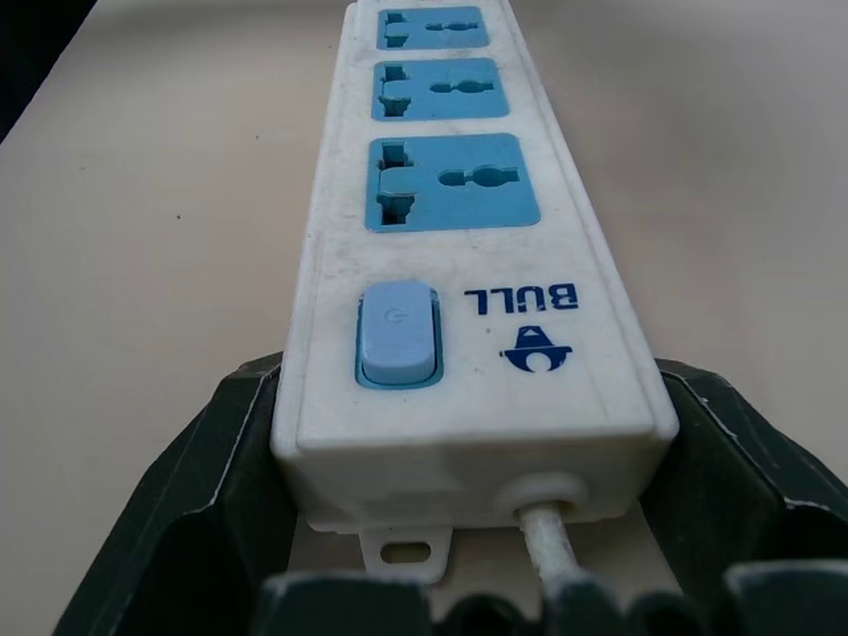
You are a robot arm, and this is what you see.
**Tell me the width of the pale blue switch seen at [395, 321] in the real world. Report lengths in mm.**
10 mm

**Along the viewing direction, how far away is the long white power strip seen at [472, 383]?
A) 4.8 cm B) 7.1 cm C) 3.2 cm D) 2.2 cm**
B) 7.1 cm

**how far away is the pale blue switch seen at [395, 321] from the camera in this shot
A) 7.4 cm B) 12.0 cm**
A) 7.4 cm

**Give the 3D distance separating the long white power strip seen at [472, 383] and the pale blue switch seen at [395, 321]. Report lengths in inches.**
0.5 in

